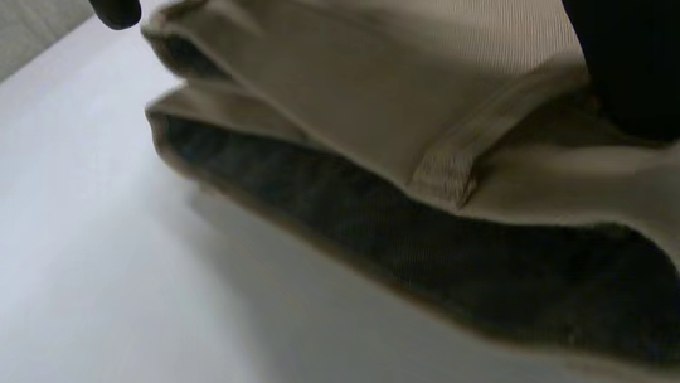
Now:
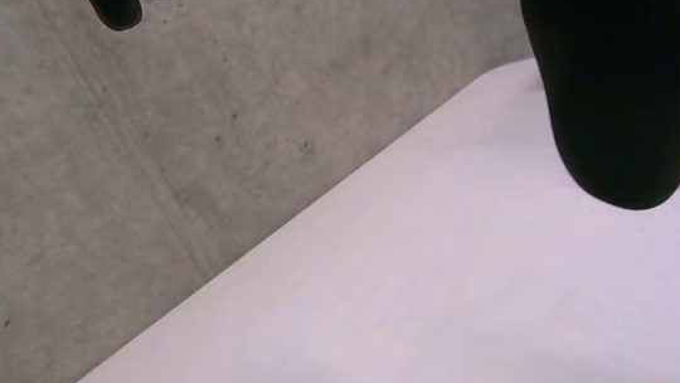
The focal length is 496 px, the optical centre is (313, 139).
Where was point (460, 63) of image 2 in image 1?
out of view
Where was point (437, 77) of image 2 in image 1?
out of view
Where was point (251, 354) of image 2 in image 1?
[58, 106]
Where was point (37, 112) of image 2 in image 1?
out of view
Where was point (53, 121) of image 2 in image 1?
out of view
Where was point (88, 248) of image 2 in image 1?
out of view
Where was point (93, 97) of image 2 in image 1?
out of view
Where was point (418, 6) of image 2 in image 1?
out of view
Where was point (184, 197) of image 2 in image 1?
out of view
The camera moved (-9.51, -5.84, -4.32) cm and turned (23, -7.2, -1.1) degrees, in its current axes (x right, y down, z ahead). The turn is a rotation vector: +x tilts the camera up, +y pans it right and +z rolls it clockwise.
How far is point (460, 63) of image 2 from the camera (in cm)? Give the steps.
Match in image 1: out of view, so can't triangulate
Estimated depth ≈ 91.9 cm
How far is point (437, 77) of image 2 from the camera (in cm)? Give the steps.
Match in image 1: out of view, so can't triangulate
Estimated depth ≈ 88.7 cm
